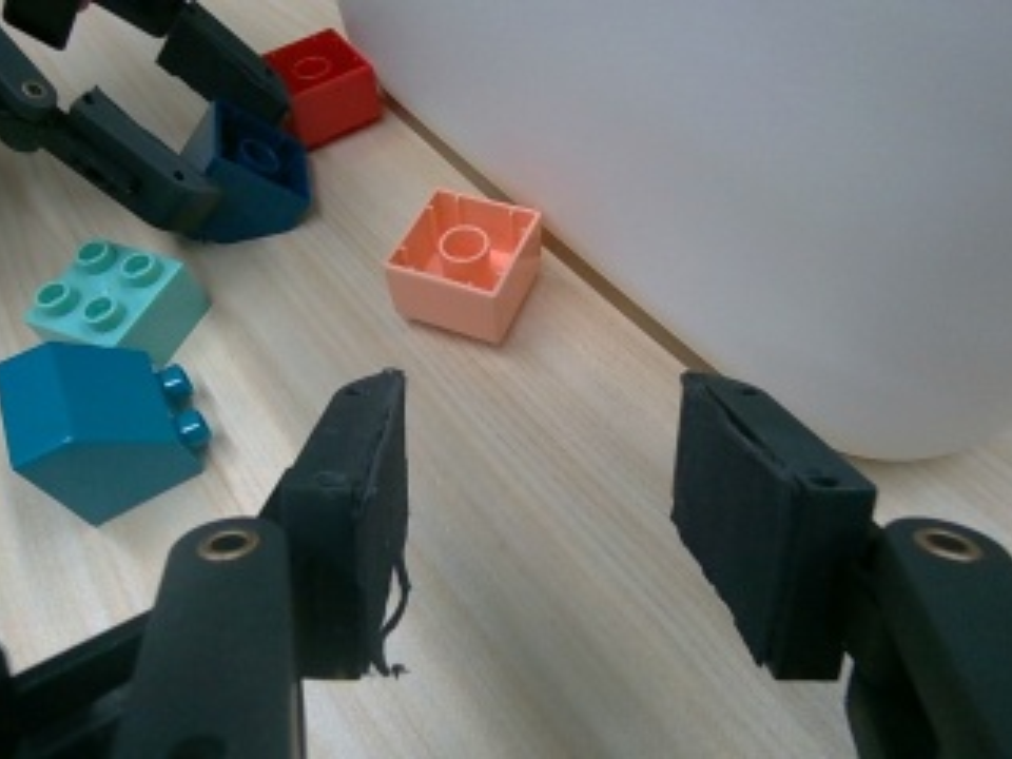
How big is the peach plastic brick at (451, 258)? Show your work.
True size: about 3.7 cm
Opposite edges: (399, 243), (533, 282)
Size in the image = sqrt((533 - 399)^2 + (282 - 243)^2) = 140 px
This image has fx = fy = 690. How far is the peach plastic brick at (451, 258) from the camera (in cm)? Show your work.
Distance from the camera = focal length * true size / size in the image = 690 * 3.7 / 140 = 18.2 cm
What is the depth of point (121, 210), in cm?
23.1
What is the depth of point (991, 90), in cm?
8.3
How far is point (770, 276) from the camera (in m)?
0.131
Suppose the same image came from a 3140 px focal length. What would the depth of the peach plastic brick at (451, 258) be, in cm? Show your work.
Distance from the camera = focal length * true size / size in the image = 3140 * 3.7 / 140 = 83.0 cm
